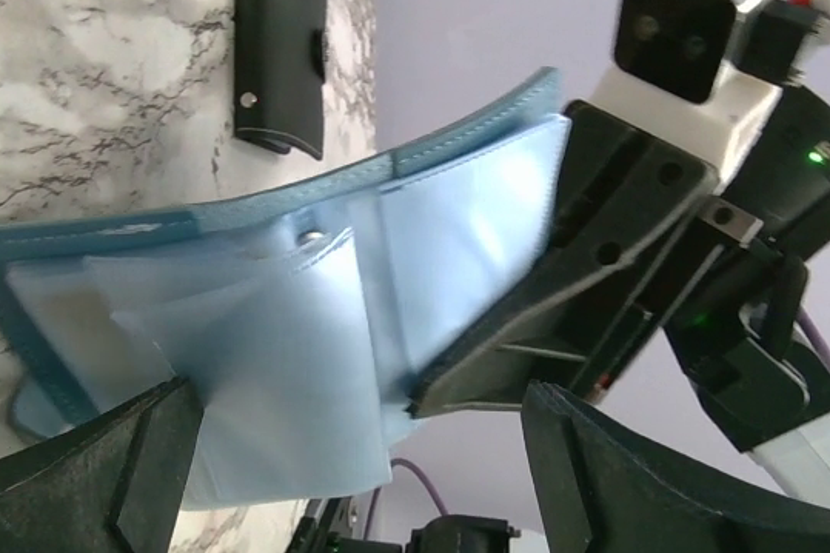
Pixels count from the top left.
is it lined up with the card holder at pixel <276, 347> within 4cm or not
(yes/no)
=> yes
If the end effector travels 40cm straight along where it's pointed, does it stop short of the black wallet at pixel <279, 42>? (yes/no)
=> no
Please say whether the black wallet at pixel <279, 42> lies to the right of the robot's hand. (yes/no)
=> no
